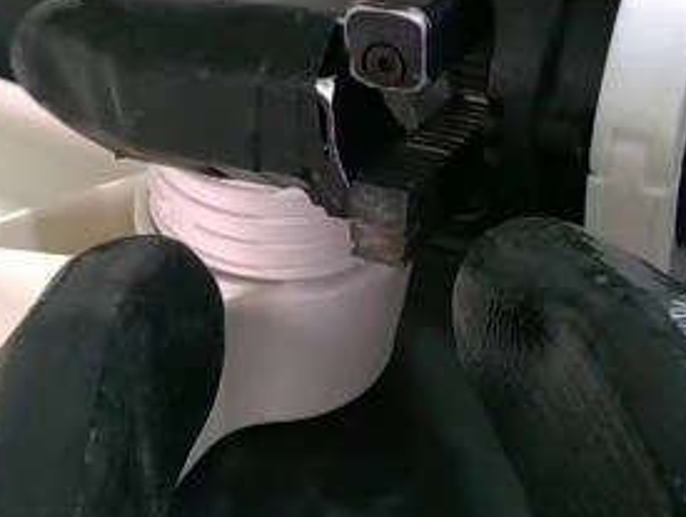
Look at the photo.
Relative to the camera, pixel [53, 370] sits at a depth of 0.069 meters.
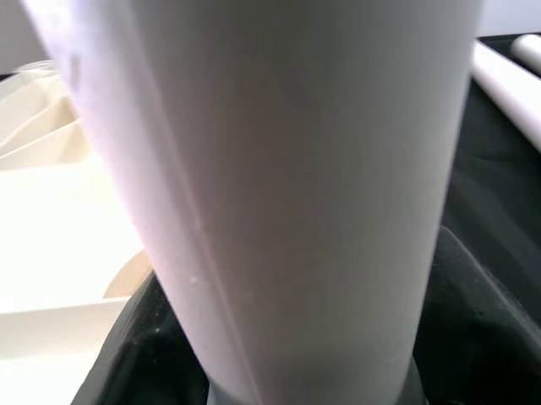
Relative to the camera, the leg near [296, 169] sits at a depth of 0.046 meters.
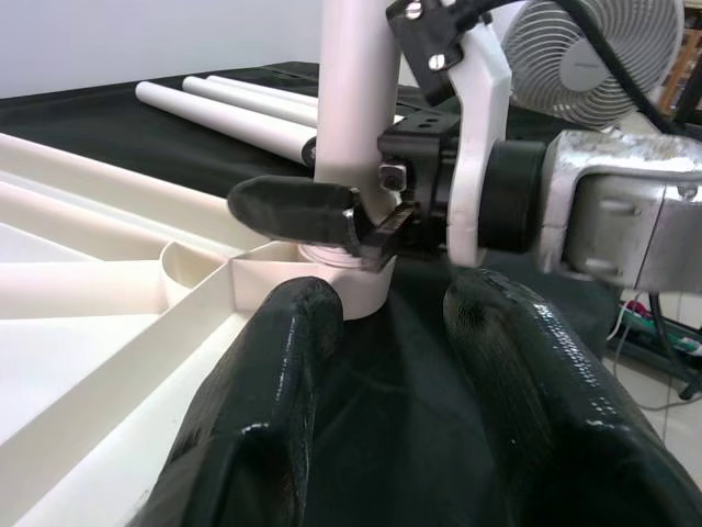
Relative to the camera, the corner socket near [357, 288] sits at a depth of 0.236 meters.
